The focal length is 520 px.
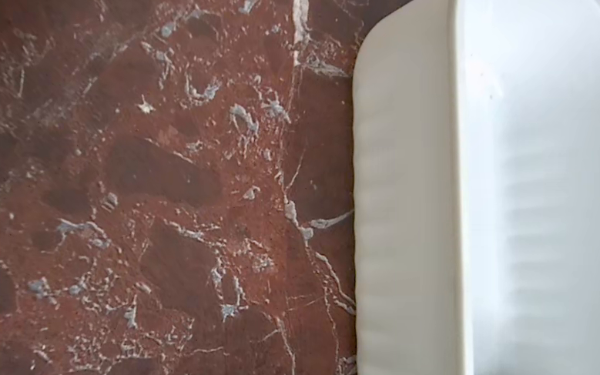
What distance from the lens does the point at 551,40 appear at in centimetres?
34.0

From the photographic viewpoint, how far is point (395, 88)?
254 mm

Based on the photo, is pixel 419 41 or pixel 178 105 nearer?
pixel 178 105

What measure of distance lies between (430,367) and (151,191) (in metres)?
0.13

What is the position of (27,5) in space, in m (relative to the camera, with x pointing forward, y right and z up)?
(0.170, -0.095, 0.060)

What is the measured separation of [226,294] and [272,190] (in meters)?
0.05

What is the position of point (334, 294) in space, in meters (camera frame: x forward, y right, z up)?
(0.261, 0.015, -0.050)

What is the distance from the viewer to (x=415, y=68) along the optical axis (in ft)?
0.81

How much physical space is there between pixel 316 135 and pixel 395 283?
76mm

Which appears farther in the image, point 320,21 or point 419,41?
point 320,21

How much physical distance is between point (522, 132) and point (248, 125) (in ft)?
0.67

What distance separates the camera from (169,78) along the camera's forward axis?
0.21m

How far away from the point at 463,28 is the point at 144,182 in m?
0.14

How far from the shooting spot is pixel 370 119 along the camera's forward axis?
0.27 metres

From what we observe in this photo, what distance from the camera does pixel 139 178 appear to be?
0.636ft

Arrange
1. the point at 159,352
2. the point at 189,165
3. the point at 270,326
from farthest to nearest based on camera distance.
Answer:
the point at 270,326 > the point at 189,165 > the point at 159,352

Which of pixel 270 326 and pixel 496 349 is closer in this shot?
pixel 270 326

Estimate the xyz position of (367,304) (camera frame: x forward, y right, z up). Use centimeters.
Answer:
(25.4, 2.9, -5.2)

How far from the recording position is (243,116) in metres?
0.23

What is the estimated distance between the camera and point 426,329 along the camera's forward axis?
224 millimetres

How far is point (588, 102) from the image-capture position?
13.64 inches

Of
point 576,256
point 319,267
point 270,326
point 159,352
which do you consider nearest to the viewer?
point 159,352

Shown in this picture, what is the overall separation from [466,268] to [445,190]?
1.18 inches
